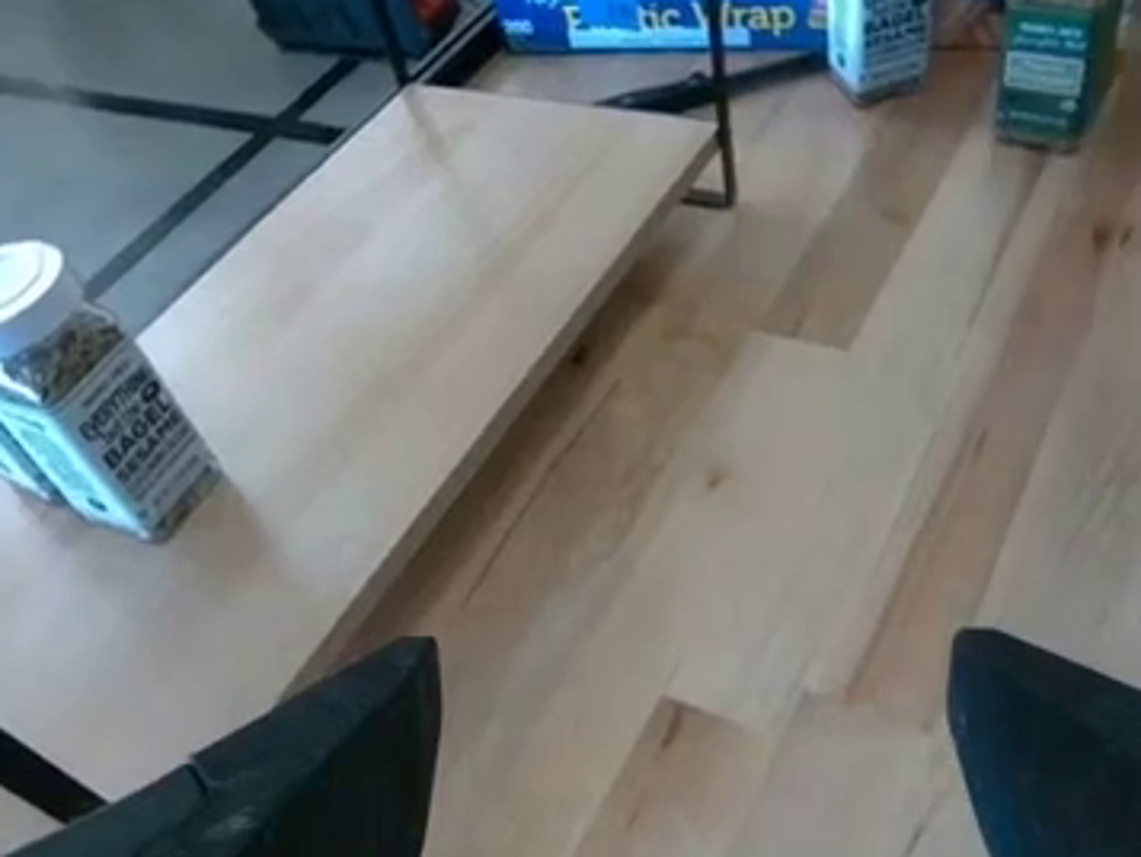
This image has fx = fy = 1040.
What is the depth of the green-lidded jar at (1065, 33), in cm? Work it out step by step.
Real span ≈ 5.0 cm
Endpoints: (1009, 27), (1117, 39)
Span in the image = √((1117 - 1009)² + (39 - 27)²) = 109 px
Depth = focal length · real span / span in the image = 1040 · 5.0 / 109 = 47.7 cm
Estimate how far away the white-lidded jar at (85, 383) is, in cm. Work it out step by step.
Real span ≈ 5.3 cm
Endpoints: (17, 440), (133, 344)
Span in the image = √((133 - 17)² + (440 - 344)²) = 151 px
Depth = focal length · real span / span in the image = 1040 · 5.3 / 151 = 36.5 cm
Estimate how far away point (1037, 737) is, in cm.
8.8
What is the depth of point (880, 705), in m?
0.342
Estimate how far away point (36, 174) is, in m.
2.469
